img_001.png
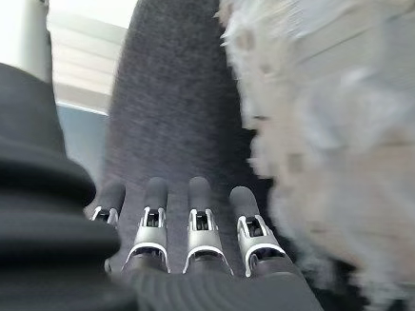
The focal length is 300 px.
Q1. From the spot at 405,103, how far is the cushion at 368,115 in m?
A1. About 0.025 meters.

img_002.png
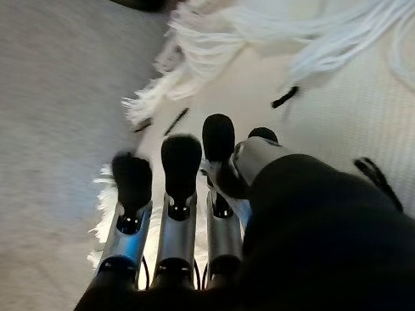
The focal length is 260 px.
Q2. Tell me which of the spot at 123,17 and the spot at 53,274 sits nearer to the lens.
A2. The spot at 53,274.

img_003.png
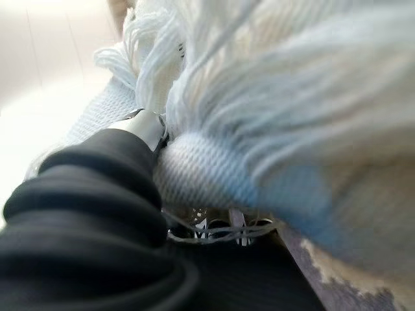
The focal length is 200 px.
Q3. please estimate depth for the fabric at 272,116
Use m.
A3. About 0.068 meters.

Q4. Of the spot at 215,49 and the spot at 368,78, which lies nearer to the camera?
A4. The spot at 368,78.

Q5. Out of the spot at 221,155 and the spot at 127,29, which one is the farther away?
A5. The spot at 127,29.

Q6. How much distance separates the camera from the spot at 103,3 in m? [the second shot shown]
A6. About 0.363 meters.

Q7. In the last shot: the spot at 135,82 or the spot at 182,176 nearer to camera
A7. The spot at 182,176.

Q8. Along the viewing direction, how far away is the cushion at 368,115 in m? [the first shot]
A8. About 0.248 meters.

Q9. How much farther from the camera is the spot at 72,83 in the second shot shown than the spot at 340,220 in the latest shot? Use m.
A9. 0.261 meters.

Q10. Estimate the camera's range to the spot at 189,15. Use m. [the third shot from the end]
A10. About 0.546 meters.

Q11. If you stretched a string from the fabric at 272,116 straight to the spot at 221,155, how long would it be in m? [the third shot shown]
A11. About 0.023 meters.

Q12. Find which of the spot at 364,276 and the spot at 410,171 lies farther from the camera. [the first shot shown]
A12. The spot at 364,276.

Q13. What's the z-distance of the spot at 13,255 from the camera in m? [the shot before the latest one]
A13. About 0.268 meters.

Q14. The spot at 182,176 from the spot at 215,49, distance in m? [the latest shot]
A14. About 0.052 meters.

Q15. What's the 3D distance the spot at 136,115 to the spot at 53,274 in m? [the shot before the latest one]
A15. About 0.208 meters.

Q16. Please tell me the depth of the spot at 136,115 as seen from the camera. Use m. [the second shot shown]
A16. About 0.350 meters.

